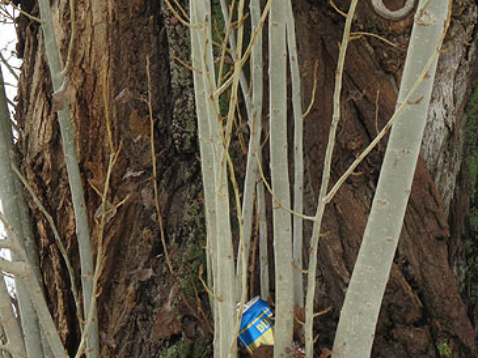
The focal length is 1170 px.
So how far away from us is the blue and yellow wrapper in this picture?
That's 5.2 ft.

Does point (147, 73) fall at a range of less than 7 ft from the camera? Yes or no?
Yes.

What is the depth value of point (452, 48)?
Approximately 5.6 ft.

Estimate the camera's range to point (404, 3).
5.4 ft.

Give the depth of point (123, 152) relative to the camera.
The camera is 5.7 ft from point (123, 152).

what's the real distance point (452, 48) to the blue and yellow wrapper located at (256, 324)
1.6 ft or so.

